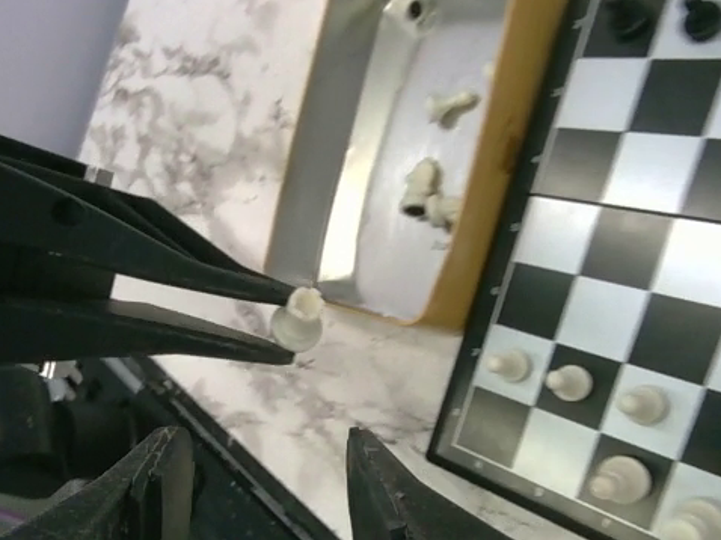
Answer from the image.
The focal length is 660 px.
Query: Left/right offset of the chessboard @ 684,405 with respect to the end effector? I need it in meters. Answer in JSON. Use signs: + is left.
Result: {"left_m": -0.16}
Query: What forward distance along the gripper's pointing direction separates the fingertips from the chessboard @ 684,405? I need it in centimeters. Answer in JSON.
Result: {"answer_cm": 7}
